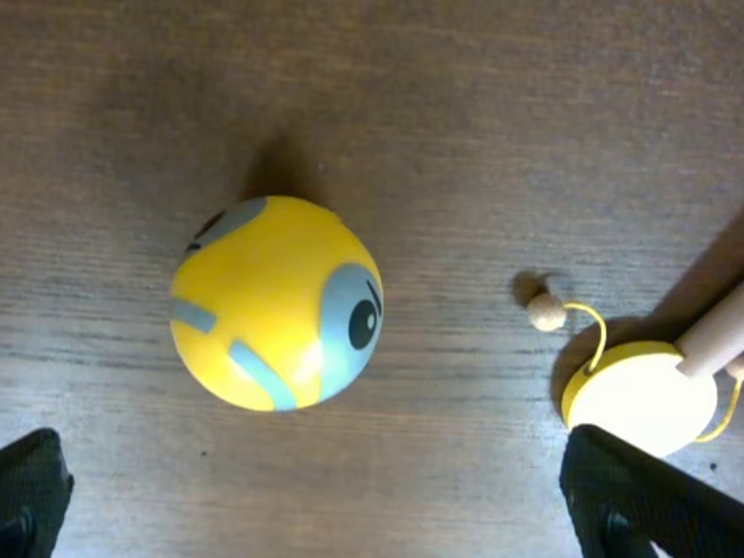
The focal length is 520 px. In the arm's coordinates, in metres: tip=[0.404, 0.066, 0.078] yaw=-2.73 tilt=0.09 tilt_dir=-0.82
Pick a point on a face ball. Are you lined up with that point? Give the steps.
Face ball: pixel (278, 286)
Going straight down, the gripper lands at: (320, 368)
Offset right in the picture ≈ -0.010 m
Offset up in the picture ≈ 0.020 m
Picture right, in the arm's axes = (cos(yaw), sin(yaw)) = (cos(-2.73), sin(-2.73)) = (-0.916, -0.400)
Picture up, in the arm's axes = (-sin(yaw), cos(yaw)) = (0.400, -0.916)
Move = offset right × picture right + offset up × picture up = -0.010 × (-0.916, -0.400) + 0.020 × (0.400, -0.916) = (0.017, -0.014) m
New position = tip + move = (0.404, 0.066) + (0.017, -0.014) = (0.421, 0.052) m
Distance to move = √(0.017² + (-0.014)²) = 0.022 m
Lined up (within 0.02 m)? 0.022 ≥ 0.02, so no
